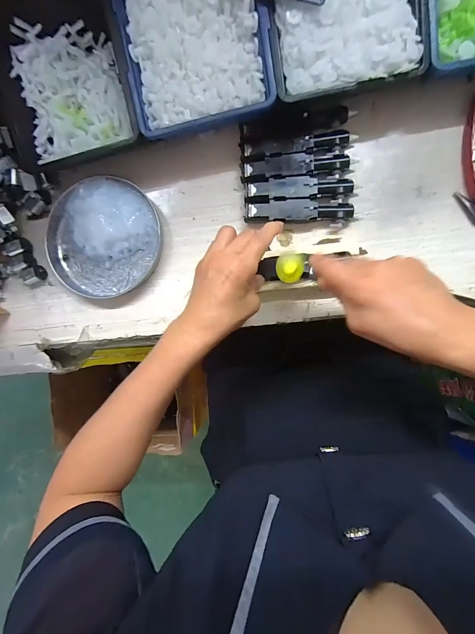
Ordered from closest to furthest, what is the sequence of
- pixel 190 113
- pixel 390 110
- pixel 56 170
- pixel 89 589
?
pixel 89 589, pixel 190 113, pixel 390 110, pixel 56 170

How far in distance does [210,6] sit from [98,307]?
13.19 inches

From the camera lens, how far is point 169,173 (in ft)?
1.213

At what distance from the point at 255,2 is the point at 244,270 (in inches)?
10.23

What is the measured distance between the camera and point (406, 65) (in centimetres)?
27.0

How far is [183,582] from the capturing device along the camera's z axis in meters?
0.174

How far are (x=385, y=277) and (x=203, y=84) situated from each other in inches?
10.43

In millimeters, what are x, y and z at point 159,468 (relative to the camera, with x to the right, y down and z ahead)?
(-294, 568, 1081)

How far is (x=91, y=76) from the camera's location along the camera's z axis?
33.2cm

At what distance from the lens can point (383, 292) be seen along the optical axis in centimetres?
21.9

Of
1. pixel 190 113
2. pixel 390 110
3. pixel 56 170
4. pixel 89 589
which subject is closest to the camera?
pixel 89 589

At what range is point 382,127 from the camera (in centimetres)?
33.7

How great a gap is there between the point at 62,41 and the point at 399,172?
1.329 feet

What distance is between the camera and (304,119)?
322 mm

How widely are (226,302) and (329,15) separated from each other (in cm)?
28.9

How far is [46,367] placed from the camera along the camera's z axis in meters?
0.385

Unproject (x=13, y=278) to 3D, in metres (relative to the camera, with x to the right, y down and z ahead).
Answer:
(-0.293, -0.050, 0.378)

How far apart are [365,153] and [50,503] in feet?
1.561

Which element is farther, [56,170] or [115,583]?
[56,170]

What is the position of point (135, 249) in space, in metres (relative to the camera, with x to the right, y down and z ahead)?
(-0.128, -0.084, 0.360)

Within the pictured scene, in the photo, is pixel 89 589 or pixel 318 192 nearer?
pixel 89 589

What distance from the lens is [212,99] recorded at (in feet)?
0.969

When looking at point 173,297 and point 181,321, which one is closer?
point 181,321
